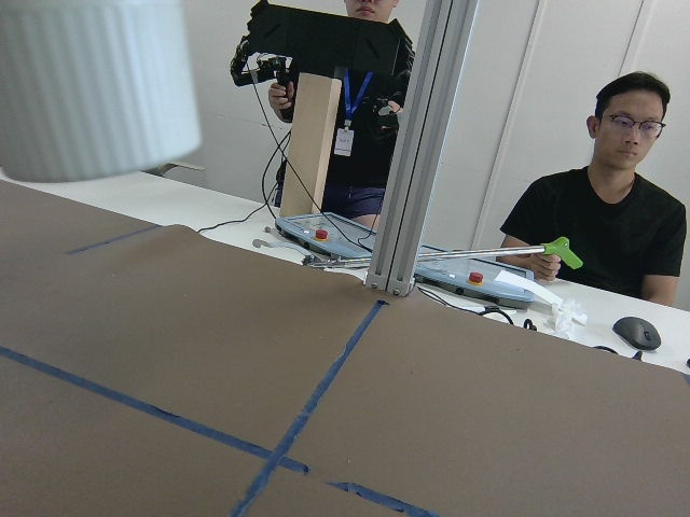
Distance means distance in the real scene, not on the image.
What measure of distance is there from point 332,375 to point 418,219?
27.1 centimetres

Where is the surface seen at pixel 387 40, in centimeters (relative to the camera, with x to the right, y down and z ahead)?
(10.2, -53.6, 123.4)

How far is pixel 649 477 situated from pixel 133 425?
431 millimetres

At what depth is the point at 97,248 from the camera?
0.687 meters

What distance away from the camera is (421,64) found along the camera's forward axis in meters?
0.619

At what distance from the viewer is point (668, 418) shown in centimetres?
53.2

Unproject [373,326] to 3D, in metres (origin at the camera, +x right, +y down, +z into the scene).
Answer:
(0.033, 0.086, 0.612)

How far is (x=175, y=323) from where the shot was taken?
1.738 ft

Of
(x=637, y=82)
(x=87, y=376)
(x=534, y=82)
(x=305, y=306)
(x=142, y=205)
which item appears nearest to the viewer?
(x=87, y=376)

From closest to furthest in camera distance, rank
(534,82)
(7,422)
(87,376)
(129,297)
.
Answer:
(7,422), (87,376), (129,297), (534,82)

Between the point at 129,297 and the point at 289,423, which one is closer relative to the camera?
the point at 289,423

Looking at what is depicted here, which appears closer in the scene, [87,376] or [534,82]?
[87,376]

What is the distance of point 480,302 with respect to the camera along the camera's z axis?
3.431 feet

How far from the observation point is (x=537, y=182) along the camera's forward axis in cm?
157.9

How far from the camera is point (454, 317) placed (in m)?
0.688

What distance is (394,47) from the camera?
1.234 m

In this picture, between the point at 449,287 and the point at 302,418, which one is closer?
the point at 302,418

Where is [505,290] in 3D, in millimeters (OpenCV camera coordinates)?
(336, 71, 1055)

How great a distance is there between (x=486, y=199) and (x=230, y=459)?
91.96 inches

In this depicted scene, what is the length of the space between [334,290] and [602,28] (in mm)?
2174

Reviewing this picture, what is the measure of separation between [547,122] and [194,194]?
67.34 inches

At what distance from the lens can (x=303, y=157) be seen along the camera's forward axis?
1.368 meters

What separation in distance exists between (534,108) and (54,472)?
2454 mm
